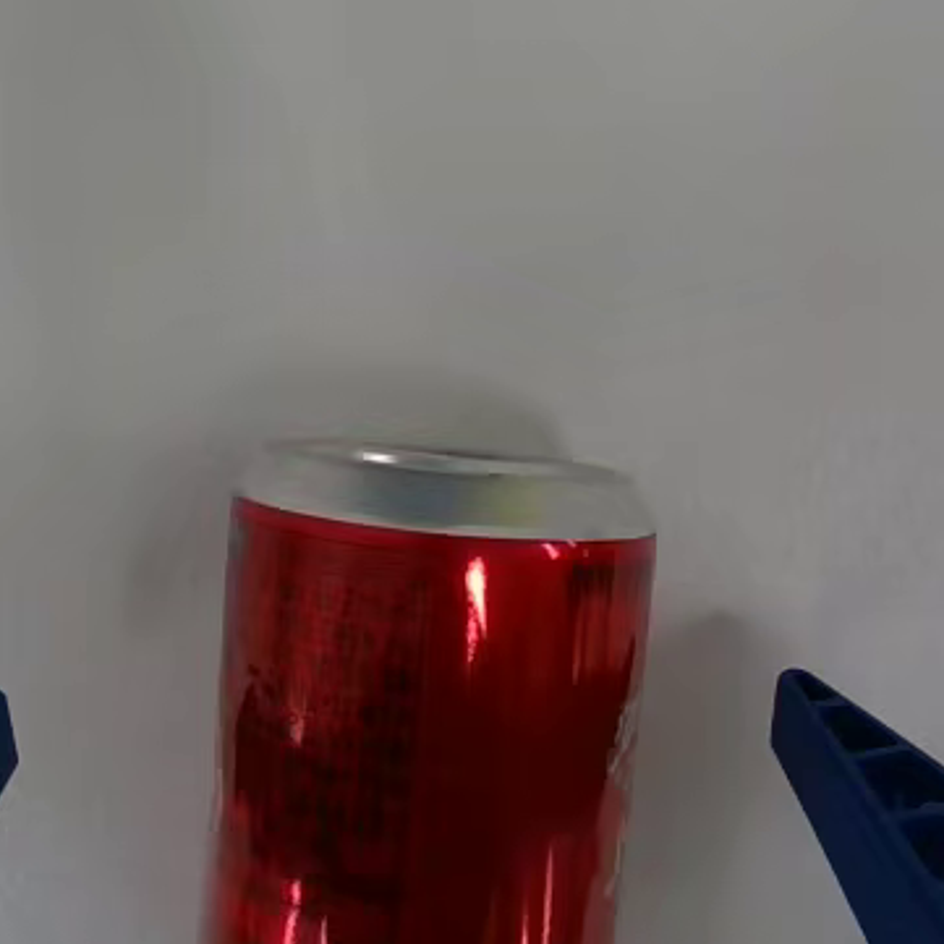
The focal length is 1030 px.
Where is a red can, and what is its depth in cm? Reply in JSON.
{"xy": [432, 832], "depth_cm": 10.6}
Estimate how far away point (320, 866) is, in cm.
10.8
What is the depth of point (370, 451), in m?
0.15
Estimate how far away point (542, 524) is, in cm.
10.8
